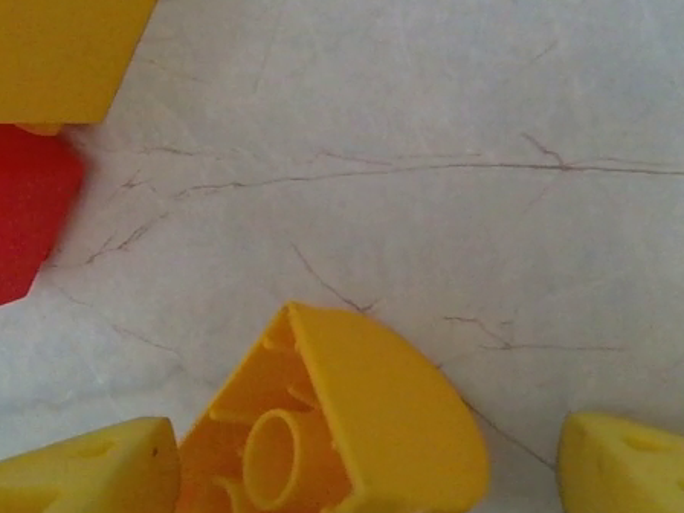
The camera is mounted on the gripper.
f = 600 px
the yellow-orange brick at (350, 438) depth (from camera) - 71 mm
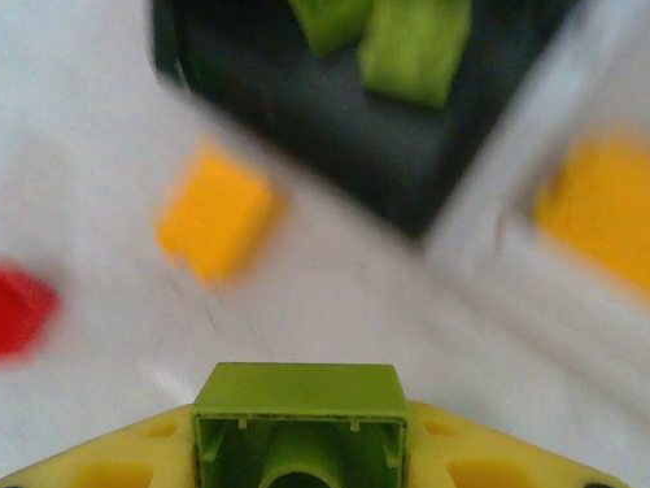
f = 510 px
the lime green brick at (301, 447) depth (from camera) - 76 mm
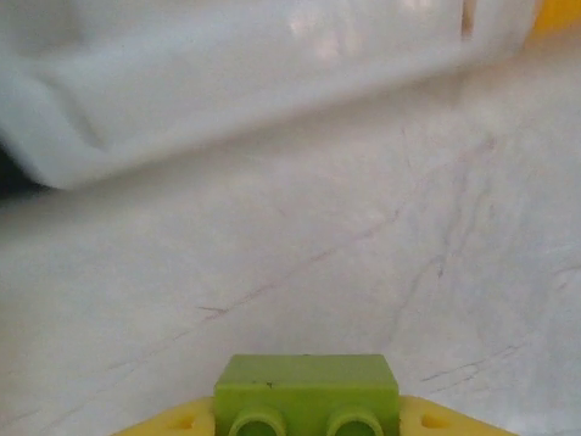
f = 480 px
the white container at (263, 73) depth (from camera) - 107 mm
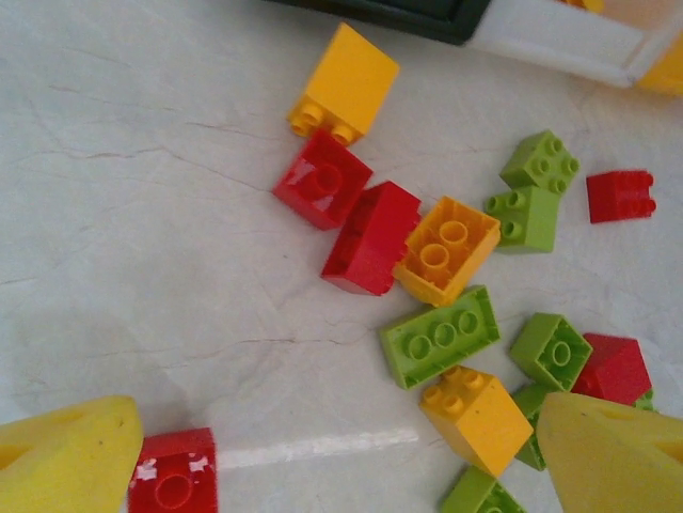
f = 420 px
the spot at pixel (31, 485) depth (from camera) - 62 mm
